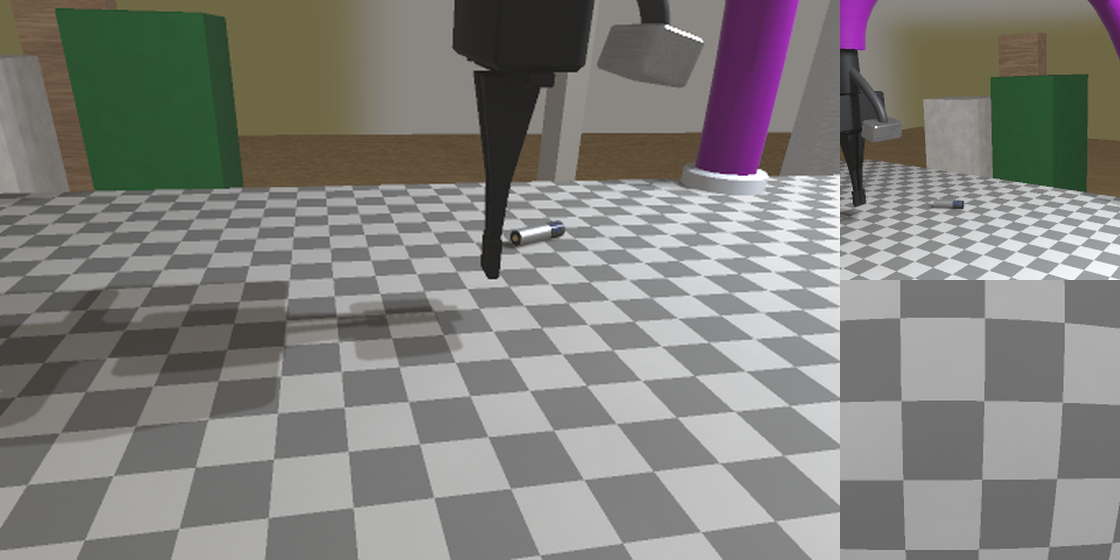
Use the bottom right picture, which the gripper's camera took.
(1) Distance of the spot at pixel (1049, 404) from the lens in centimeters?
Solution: 14.0 centimeters
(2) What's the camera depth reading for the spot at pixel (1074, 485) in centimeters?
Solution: 14.6 centimeters
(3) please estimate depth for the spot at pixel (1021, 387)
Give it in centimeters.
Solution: 13.8 centimeters
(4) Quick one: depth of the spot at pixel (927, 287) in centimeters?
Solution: 12.8 centimeters
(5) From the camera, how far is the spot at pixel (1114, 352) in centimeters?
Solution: 14.0 centimeters
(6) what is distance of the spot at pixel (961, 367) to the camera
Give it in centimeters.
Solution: 13.4 centimeters
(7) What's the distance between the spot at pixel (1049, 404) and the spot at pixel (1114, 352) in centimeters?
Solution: 3.4 centimeters
